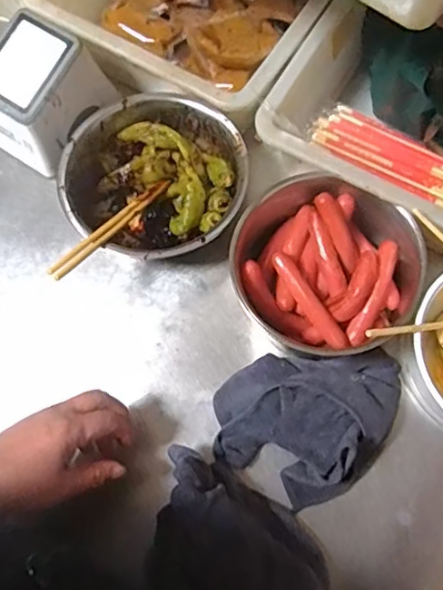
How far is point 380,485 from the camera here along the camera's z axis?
544mm

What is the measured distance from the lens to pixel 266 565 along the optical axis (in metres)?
0.470

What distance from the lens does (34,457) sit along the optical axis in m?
0.452

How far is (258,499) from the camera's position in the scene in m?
0.537

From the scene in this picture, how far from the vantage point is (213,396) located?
0.573 meters

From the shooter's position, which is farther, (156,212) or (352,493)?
(156,212)

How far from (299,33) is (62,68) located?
0.240 meters

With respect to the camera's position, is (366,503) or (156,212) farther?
(156,212)

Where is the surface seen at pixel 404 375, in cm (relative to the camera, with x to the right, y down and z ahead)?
(18.2, 8.0, 56.7)

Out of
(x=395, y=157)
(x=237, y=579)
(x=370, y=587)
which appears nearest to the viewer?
(x=237, y=579)

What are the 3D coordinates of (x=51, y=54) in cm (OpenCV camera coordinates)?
(-17.9, -25.8, 63.4)

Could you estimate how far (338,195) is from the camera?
0.568m

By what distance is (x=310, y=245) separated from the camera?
1.916 ft

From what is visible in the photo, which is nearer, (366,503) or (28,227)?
(366,503)

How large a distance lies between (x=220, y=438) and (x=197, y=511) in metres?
0.088

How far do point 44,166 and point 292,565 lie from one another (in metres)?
0.471

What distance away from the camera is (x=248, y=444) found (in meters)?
0.556

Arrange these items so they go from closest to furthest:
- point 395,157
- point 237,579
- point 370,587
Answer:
point 237,579 < point 370,587 < point 395,157

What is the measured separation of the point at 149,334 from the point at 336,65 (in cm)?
35.9

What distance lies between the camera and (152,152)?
0.633m

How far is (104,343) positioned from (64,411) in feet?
0.412

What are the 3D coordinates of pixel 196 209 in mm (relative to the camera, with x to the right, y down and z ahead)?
(-24, -89, 607)

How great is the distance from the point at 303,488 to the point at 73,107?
1.446 ft
